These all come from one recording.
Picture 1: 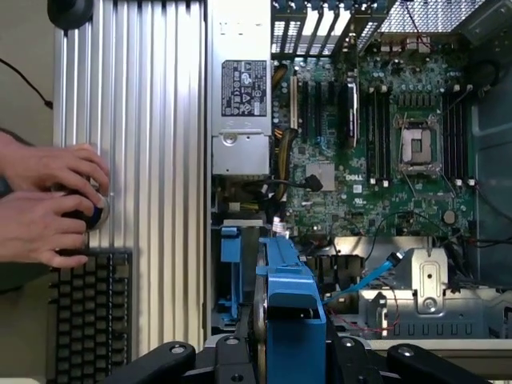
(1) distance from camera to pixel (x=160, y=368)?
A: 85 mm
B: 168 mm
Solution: A
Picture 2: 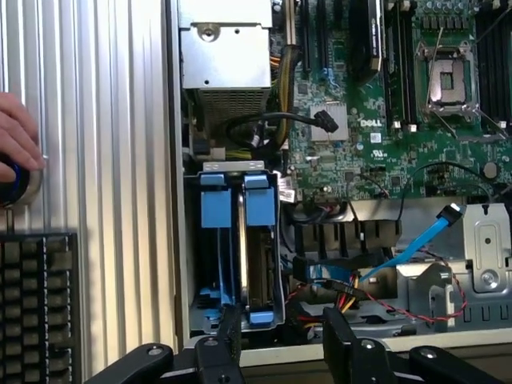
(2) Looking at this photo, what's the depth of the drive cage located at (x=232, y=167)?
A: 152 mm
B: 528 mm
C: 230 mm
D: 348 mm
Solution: C
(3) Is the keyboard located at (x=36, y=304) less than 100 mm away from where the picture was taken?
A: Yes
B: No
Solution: B
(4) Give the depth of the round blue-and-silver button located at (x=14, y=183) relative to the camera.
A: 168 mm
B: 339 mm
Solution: B
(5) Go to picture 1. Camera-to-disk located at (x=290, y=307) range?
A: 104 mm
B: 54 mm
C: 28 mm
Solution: A
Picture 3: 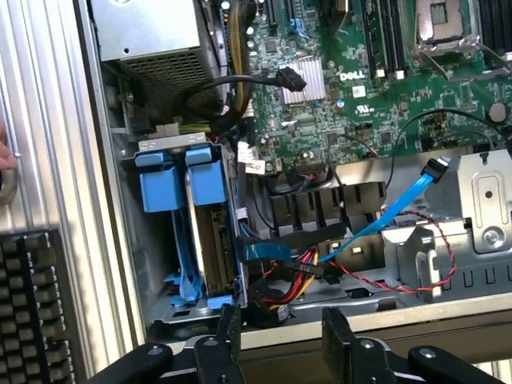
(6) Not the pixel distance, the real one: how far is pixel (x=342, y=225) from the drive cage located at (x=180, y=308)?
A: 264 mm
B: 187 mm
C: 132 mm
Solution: C
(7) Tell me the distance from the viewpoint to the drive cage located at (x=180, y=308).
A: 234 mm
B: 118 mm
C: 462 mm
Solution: A
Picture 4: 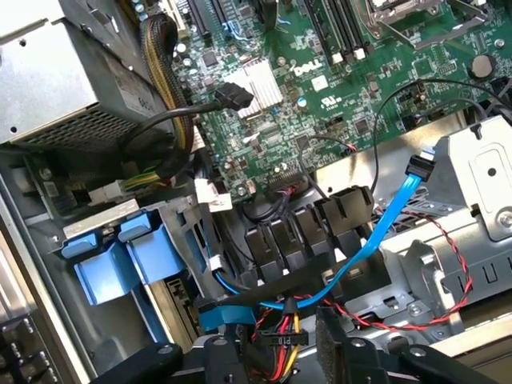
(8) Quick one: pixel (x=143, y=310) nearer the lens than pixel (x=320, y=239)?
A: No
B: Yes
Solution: B
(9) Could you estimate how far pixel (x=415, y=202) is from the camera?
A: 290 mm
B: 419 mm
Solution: A
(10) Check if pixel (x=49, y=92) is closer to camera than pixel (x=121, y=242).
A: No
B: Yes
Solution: B
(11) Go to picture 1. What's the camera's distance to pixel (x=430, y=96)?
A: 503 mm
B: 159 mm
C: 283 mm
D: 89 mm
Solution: A
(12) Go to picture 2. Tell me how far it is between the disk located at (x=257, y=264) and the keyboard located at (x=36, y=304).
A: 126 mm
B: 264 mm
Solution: B
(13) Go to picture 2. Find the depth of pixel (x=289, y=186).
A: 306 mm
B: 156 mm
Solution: A
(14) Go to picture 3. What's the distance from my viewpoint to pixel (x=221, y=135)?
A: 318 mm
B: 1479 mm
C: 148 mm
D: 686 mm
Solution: A
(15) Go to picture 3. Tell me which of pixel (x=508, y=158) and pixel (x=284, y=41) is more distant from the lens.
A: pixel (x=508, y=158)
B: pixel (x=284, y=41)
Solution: B
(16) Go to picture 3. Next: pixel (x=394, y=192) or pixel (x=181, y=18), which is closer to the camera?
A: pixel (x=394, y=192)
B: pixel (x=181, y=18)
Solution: B
